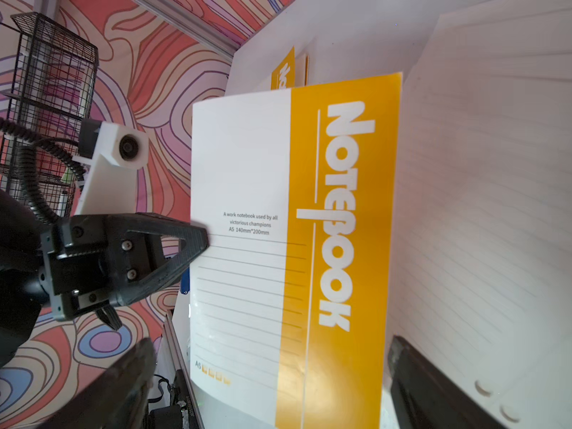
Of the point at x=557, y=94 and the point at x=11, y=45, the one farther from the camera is the point at x=11, y=45.
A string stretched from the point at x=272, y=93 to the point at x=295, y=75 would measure 21.1 cm.
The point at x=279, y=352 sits 16.3 cm from the camera.
